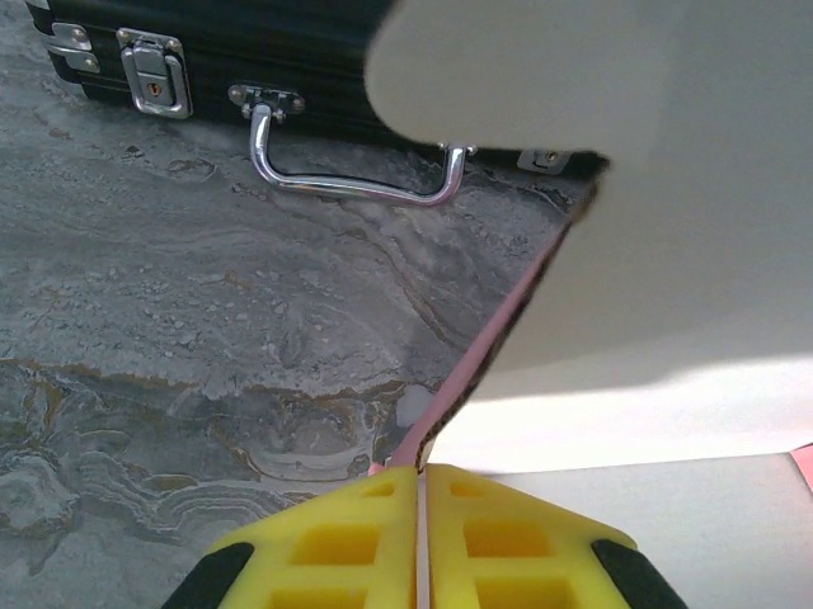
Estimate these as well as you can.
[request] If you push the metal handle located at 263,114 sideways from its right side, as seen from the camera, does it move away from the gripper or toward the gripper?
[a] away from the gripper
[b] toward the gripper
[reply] a
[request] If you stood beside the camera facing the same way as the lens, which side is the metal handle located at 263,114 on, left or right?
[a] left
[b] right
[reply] a
